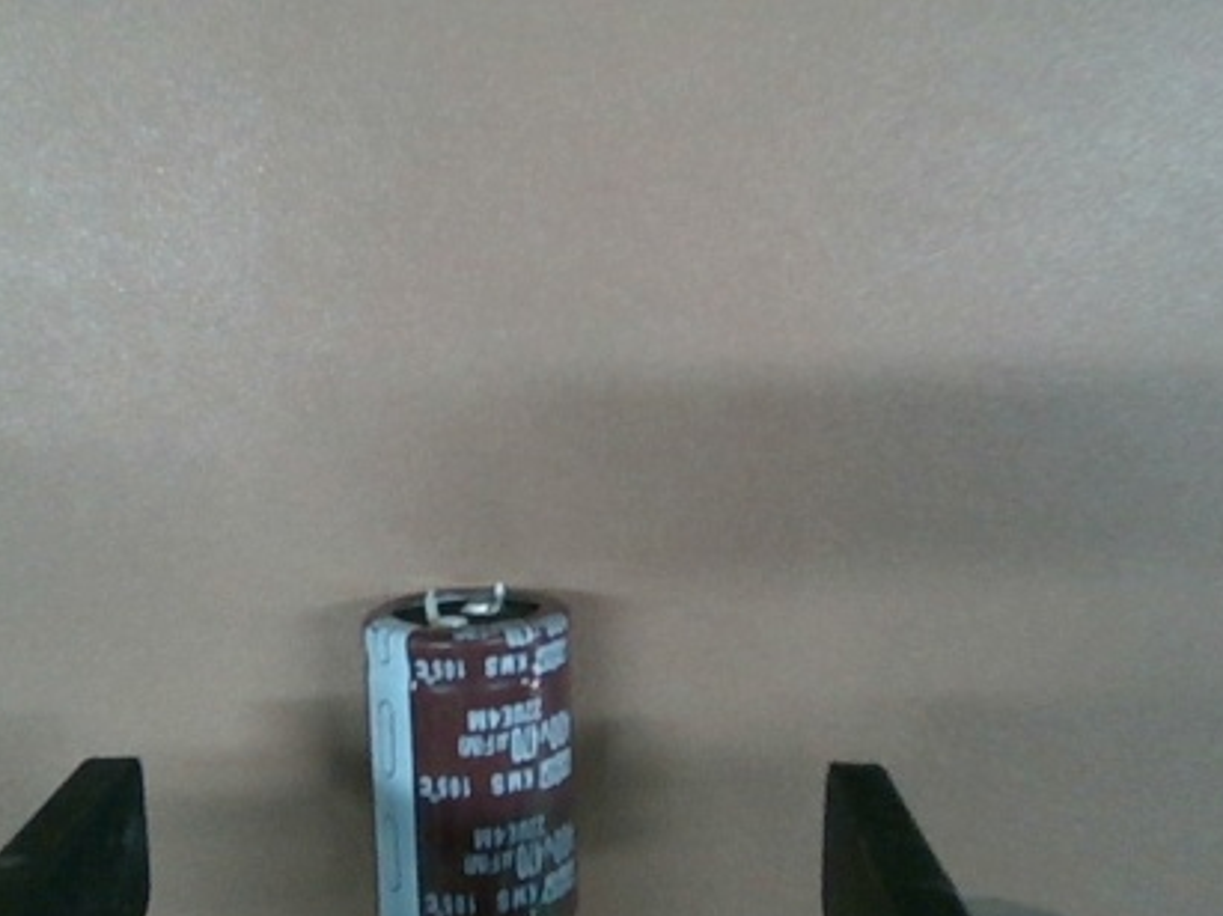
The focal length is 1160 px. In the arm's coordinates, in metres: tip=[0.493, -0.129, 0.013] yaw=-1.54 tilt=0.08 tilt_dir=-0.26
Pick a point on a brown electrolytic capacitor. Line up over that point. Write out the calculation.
Brown electrolytic capacitor: at (480, 780)
Where the gripper would land: (484, 826)
Offset right in the picture ≈ -0.001 m
Offset up in the picture ≈ 0.009 m
Picture right, in the arm's axes = (cos(yaw), sin(yaw)) = (cos(-1.54), sin(-1.54)) = (0.031, -1.000)
Picture up, in the arm's axes = (-sin(yaw), cos(yaw)) = (1.000, 0.031)
Move = offset right * picture right + offset up * picture up = -0.001 * (0.031, -1.000) + 0.009 * (1.000, 0.031) = (0.009, 0.001) m
Target = tip + move = (0.493, -0.129) + (0.009, 0.001) = (0.502, -0.128) m
Length of the move = sqrt(0.009^2 + 0.001^2) = 0.009 m
Already lined up (within 0.02 m)? 0.009 < 0.02, so yes
